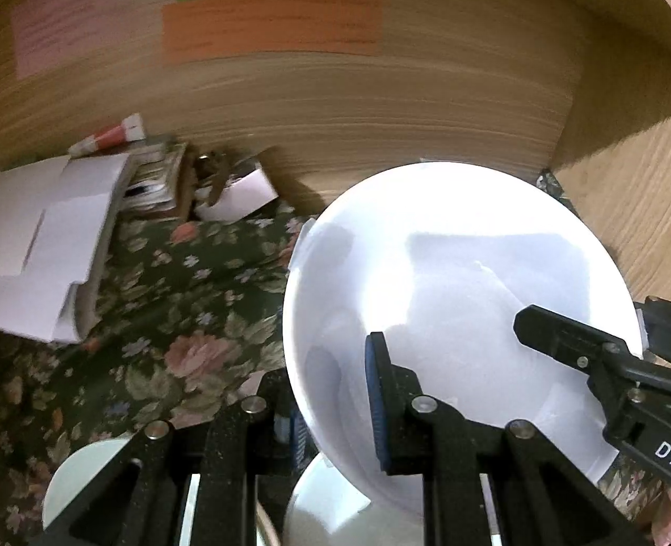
1. For this image, determine the depth of the spot at pixel <447, 356>. Answer in a sentence.
The spot at pixel <447, 356> is at a depth of 13 centimetres.
2. Could you check which is nearer to the camera, the spot at pixel <294, 95> or the spot at pixel <452, 285>? Answer in a sentence.
When the spot at pixel <294, 95> and the spot at pixel <452, 285> are compared by distance to the camera, the closer is the spot at pixel <452, 285>.
3. How far is the spot at pixel <447, 356> located from the spot at pixel <272, 224>? Answer in a sentence.
Measured point to point, the spot at pixel <447, 356> and the spot at pixel <272, 224> are 21 centimetres apart.
4. Depth-wise, the spot at pixel <272, 224> or the spot at pixel <402, 242>: which comes first? Answer in a sentence.
Depth-wise, of the spot at pixel <272, 224> and the spot at pixel <402, 242>, the nearer is the spot at pixel <402, 242>.
5. the spot at pixel <423, 105> vs the spot at pixel <282, 514>, which is further away
Answer in a sentence.
Between the spot at pixel <423, 105> and the spot at pixel <282, 514>, the object deeper in the scene is the spot at pixel <423, 105>.
6. how far between the spot at pixel <402, 242> and the spot at pixel <423, 105>
Answer in a sentence.
The distance separating the spot at pixel <402, 242> and the spot at pixel <423, 105> is roughly 26 centimetres.
7. What's the spatial distance between the spot at pixel <294, 95> and the spot at pixel <452, 285>? Answer in a sentence.
Taking depth into account, the spot at pixel <294, 95> and the spot at pixel <452, 285> are 25 centimetres apart.
